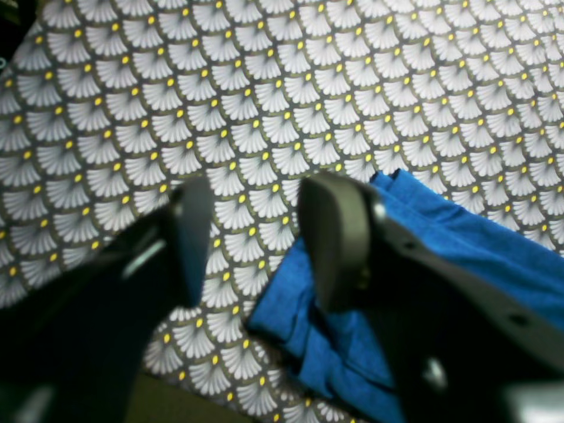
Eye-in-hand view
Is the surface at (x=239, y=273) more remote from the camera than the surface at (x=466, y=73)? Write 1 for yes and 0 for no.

0

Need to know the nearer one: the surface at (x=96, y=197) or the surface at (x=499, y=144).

The surface at (x=96, y=197).

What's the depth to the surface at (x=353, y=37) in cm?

28.7 cm.

